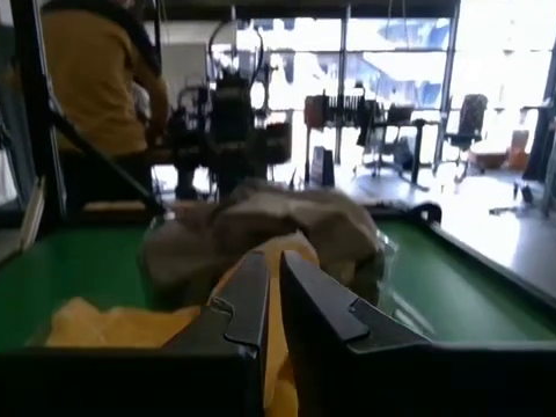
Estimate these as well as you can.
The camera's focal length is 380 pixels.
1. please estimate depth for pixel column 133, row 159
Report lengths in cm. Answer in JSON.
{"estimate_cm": 110.2}
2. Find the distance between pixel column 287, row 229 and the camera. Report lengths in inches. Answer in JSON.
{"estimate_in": 12.7}
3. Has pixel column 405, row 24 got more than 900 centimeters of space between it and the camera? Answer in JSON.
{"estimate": false}
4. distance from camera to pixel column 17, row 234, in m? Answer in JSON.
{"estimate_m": 0.702}
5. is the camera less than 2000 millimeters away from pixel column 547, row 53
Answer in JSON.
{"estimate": false}
